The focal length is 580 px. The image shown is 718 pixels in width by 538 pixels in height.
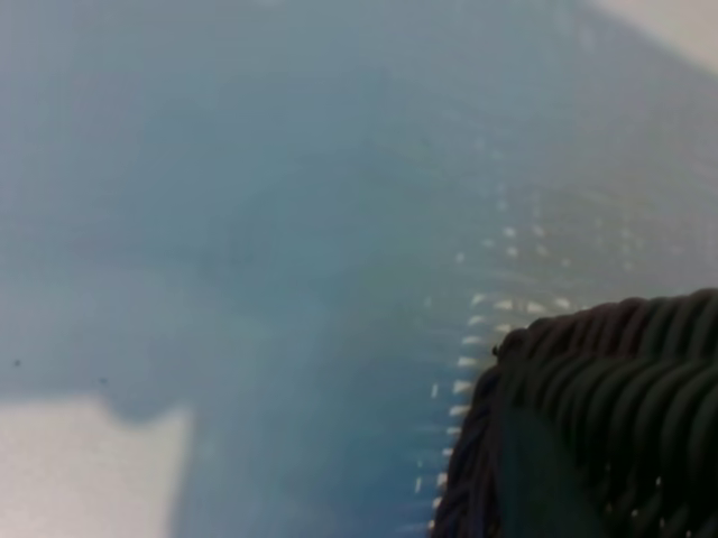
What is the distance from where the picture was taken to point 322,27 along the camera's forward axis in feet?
0.35

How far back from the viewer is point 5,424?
0.09m

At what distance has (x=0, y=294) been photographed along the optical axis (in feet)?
0.27

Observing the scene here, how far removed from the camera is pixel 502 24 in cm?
13.2

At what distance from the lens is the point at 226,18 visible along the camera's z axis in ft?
0.33

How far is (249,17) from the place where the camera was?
0.10m
